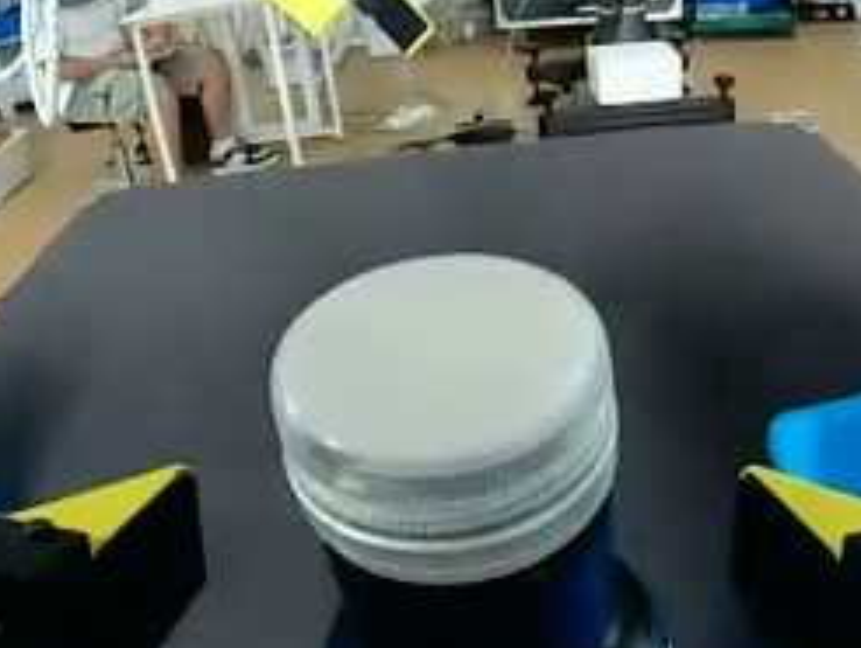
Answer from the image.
The real-world width of the cap at (442, 383) is close to 0.04 m.
The cap at (442, 383) sits 0.08 m from the camera.
